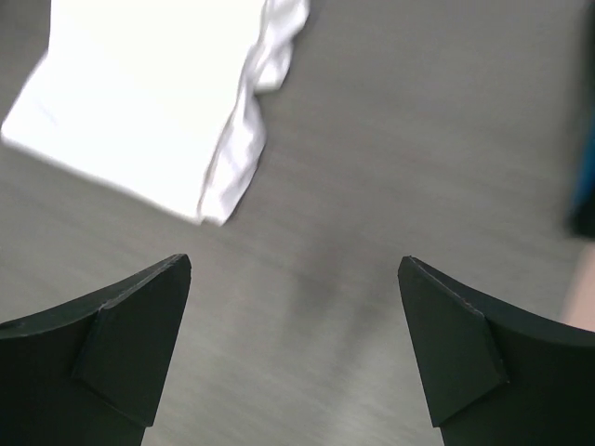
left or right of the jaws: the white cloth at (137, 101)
Left.
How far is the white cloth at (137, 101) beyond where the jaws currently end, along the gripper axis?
205 mm.
